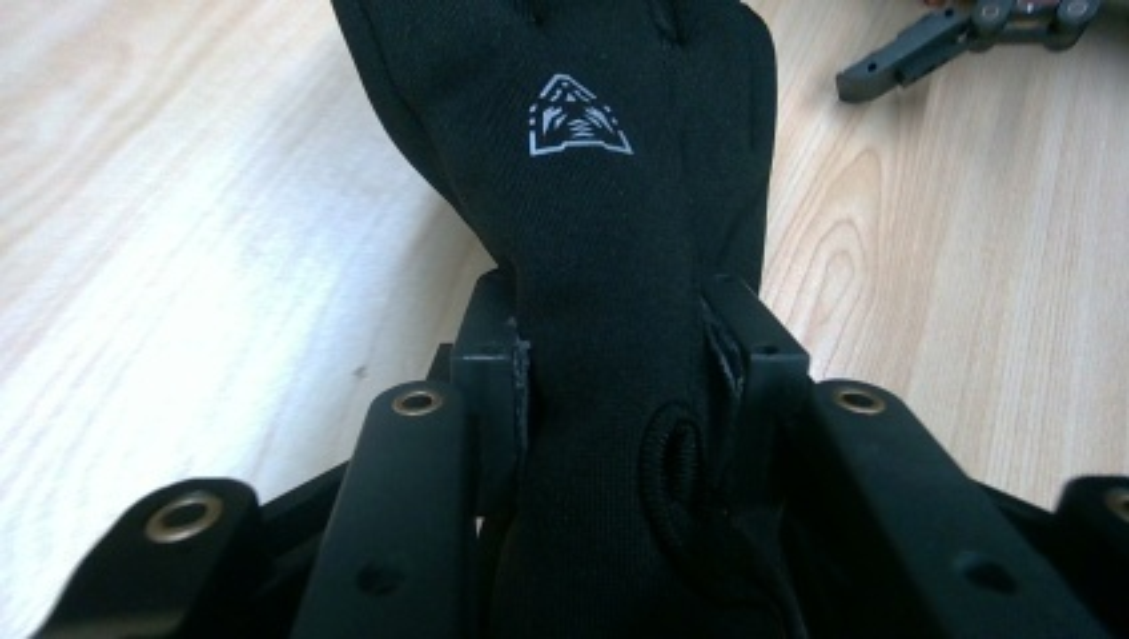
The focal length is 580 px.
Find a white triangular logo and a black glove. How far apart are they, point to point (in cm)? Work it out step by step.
White triangular logo: pixel (576, 118), depth ≈ 9.7 cm
Black glove: pixel (613, 201), depth ≈ 9.2 cm
Gap in the image plane ≈ 1.6 cm
Depth gap = 9.7 − 9.2 = 0.5 cm
Straight-line distance = √(gap in the image plane² + depth gap²) = √(1.6² + 0.5²) = 1.7 cm
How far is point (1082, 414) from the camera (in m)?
0.199
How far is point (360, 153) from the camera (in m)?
0.183
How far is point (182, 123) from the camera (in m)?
0.176
